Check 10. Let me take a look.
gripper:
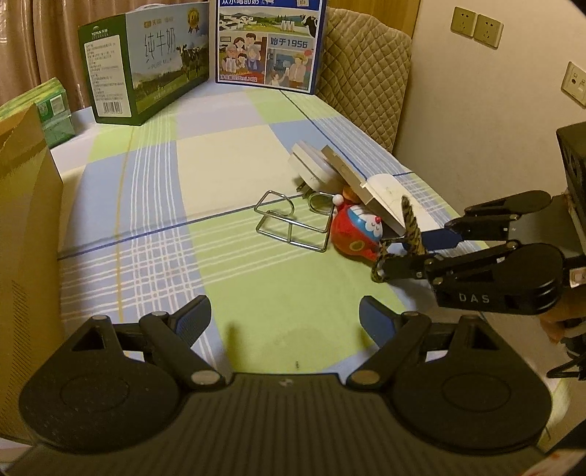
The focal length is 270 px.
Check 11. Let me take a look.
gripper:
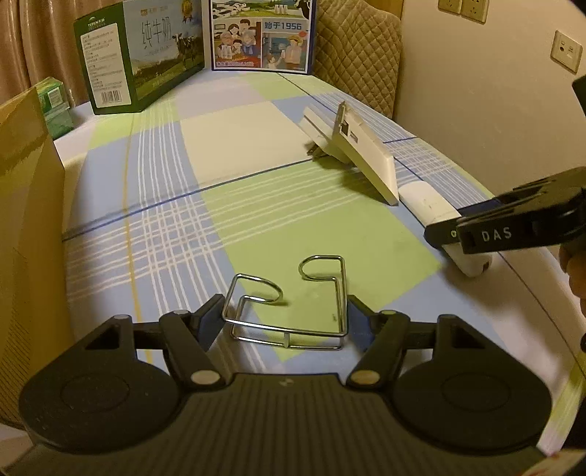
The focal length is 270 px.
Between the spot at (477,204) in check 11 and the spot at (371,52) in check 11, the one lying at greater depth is the spot at (371,52) in check 11.
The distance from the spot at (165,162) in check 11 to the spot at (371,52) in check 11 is 69 centimetres.
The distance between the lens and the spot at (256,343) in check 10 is 19 centimetres.
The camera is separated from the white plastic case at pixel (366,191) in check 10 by 22 centimetres.
